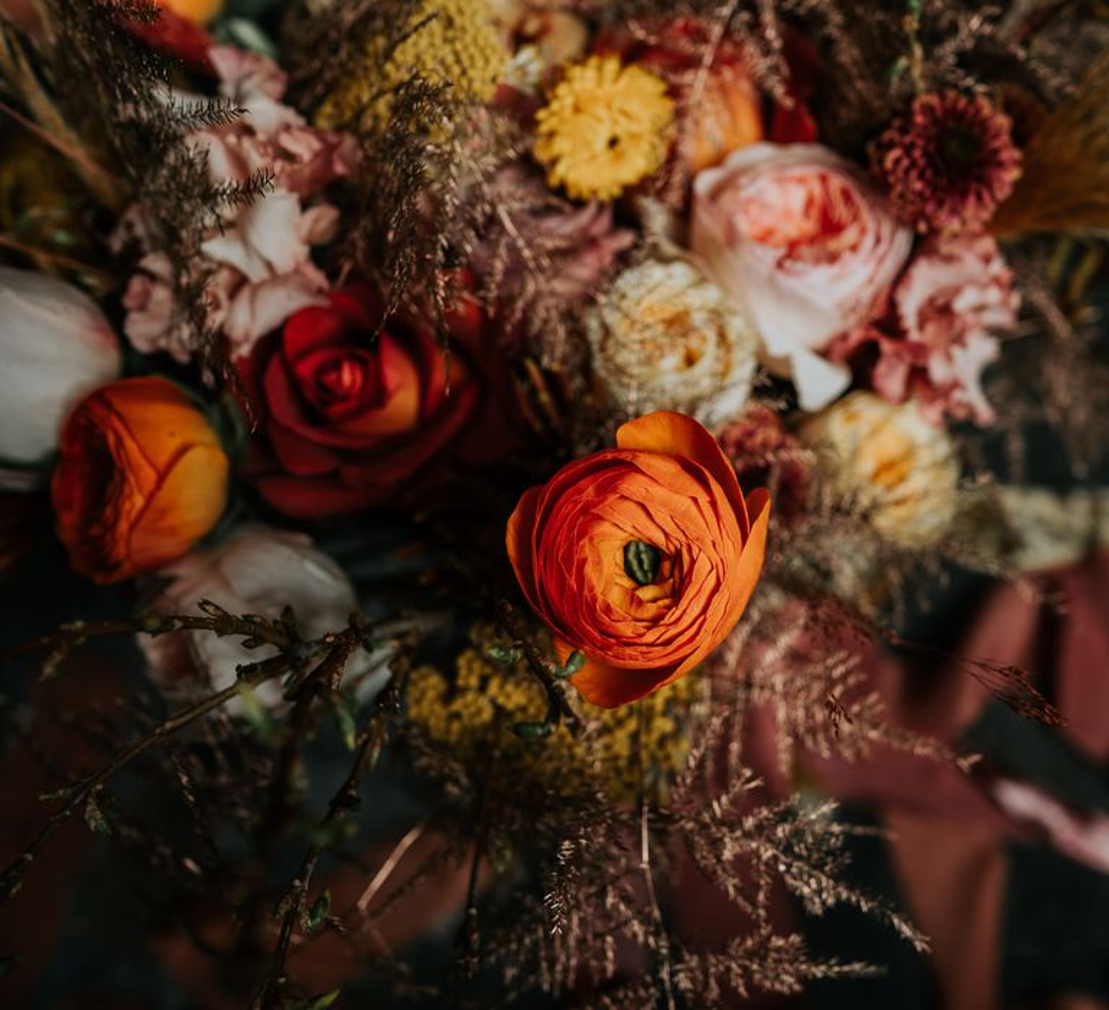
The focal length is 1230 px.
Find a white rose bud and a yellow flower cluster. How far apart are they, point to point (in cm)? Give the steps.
White rose bud: pixel (240, 592), depth ≈ 34.3 cm
Yellow flower cluster: pixel (558, 752), depth ≈ 35.4 cm
Offset across the image ≈ 10.0 cm
Depth offset = 35.4 - 34.3 = 1.1 cm
Distance = √(offset across the image² + depth offset²) = √(10.0² + 1.1²) = 10.1 cm
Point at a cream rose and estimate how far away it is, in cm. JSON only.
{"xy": [797, 253], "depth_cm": 35.9}
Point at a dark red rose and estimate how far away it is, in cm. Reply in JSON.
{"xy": [360, 403], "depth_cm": 35.3}
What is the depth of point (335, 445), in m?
0.353
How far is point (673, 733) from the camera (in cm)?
37.3
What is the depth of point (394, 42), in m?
0.345
